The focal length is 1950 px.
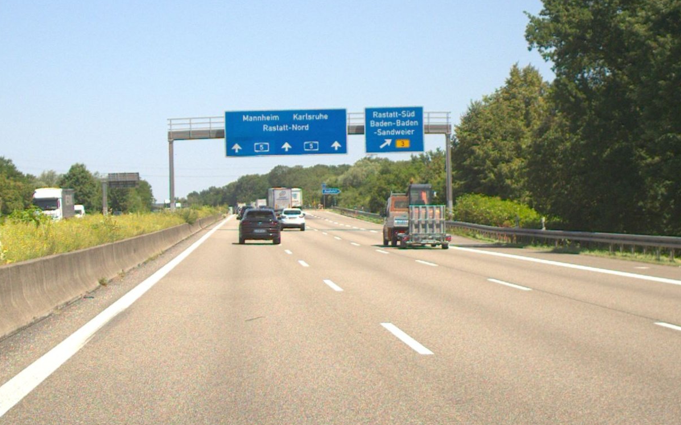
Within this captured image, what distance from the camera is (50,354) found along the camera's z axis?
20.7 m

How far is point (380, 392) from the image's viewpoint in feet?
54.8

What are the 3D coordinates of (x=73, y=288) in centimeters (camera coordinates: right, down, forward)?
(-433, 122, 3148)

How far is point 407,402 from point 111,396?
2.46 m

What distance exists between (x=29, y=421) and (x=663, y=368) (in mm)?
7559

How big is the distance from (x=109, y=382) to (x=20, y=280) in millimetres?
7936

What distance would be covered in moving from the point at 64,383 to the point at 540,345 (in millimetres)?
7116

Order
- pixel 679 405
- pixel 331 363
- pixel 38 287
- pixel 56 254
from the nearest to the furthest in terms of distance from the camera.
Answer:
pixel 679 405 → pixel 331 363 → pixel 38 287 → pixel 56 254

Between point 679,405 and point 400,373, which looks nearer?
point 679,405

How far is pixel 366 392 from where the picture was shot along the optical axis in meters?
16.6

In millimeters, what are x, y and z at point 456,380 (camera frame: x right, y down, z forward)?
(1060, 1534, 17891)

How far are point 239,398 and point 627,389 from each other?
3.51 metres

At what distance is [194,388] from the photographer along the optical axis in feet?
55.5

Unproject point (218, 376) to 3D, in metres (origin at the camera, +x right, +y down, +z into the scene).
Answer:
(-1.13, 1.53, 18.15)

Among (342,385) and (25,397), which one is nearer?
(25,397)

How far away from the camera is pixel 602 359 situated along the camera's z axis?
20349 mm

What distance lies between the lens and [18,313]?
24026 mm

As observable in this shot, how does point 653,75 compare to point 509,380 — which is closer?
point 509,380

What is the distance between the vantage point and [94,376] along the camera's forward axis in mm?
18108

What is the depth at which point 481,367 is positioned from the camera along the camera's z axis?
1955cm

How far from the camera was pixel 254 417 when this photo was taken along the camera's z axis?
14553 millimetres

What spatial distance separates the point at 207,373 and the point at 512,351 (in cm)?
441

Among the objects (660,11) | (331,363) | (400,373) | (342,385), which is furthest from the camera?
(660,11)
